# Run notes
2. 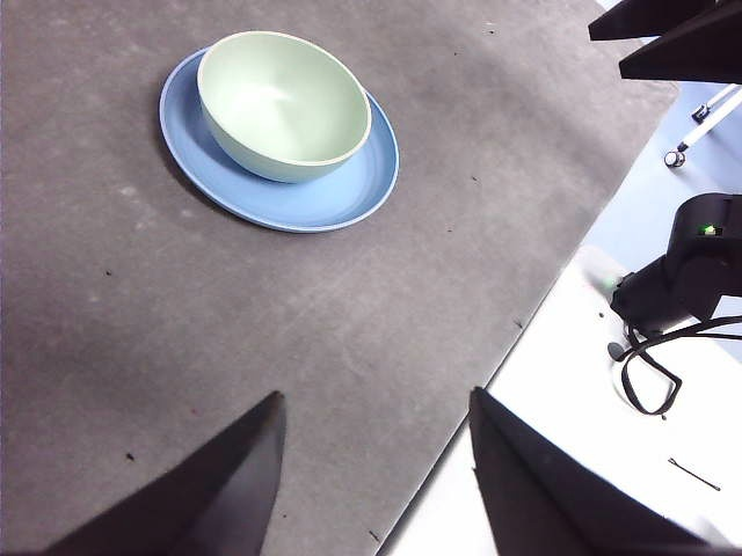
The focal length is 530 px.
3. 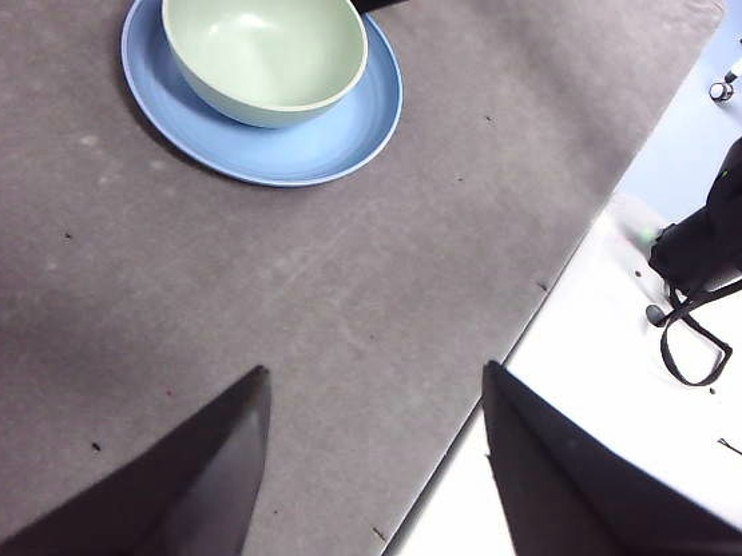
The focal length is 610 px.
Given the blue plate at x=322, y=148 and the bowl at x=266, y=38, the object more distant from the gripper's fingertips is the bowl.
